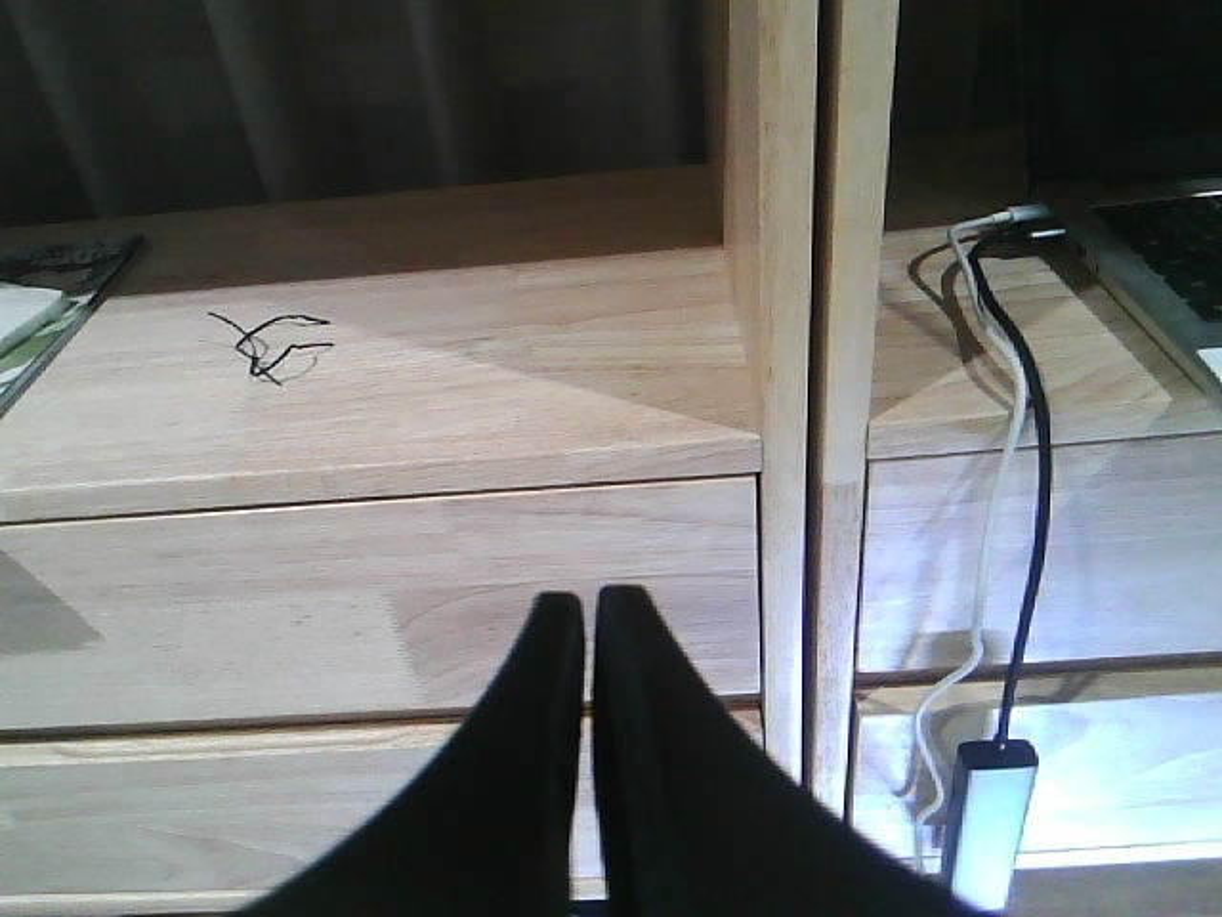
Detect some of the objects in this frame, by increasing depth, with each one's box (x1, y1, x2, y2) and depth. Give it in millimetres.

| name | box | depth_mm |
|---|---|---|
| white power adapter | [941, 739, 1039, 911] | 450 |
| black wire | [208, 311, 334, 386] | 477 |
| laptop | [1020, 0, 1222, 399] | 489 |

